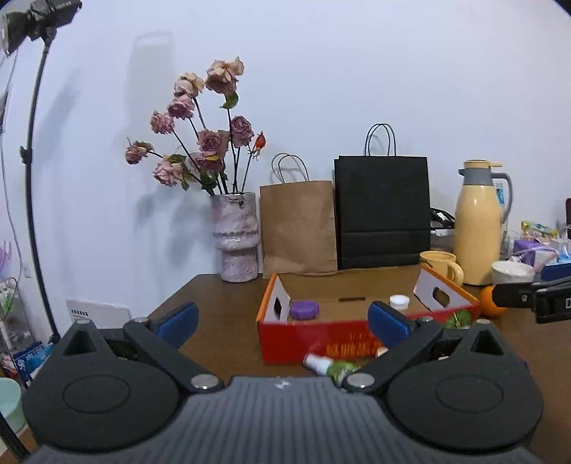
For this image, is the camera closer to pixel column 481, row 215 or not, when compared with pixel column 189, row 213?
1) Yes
2) No
Answer: 1) Yes
Which is farther out, pixel column 278, row 366 or pixel column 480, row 221?
1) pixel column 480, row 221
2) pixel column 278, row 366
Answer: 1) pixel column 480, row 221
Is pixel column 173, row 362 in front of pixel column 291, row 375, as seen from the camera?
1) Yes
2) No
Answer: 1) Yes
How far apart are pixel column 291, row 375 and pixel column 173, row 362 in real space, point to point?
1) 53 cm
2) 30 cm
Answer: 2) 30 cm
Say how far pixel column 481, row 215 is from pixel column 189, row 213.
1) 58 cm
2) 120 cm
3) 84 cm
4) 172 cm
Answer: 3) 84 cm
Please tell me the depth of pixel column 265, row 22 as seen from the camera.
1) 69 cm
2) 31 cm
3) 21 cm
4) 46 cm
Answer: 1) 69 cm
Using depth, how far is pixel column 265, row 22 from pixel column 480, row 221?
1) 464 cm
2) 268 cm
3) 155 cm
4) 90 cm
Answer: 4) 90 cm
